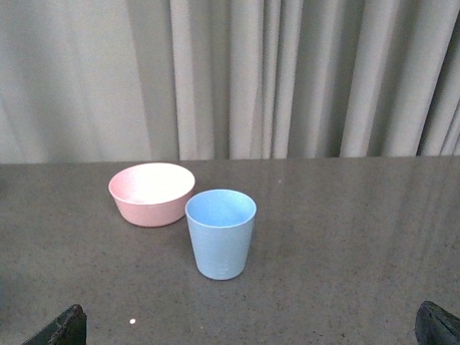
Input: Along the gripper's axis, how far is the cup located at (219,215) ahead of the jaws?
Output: 340 millimetres along the approach axis.
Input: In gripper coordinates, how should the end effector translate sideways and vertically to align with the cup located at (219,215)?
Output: The gripper should go 5 millimetres left and 158 millimetres down.
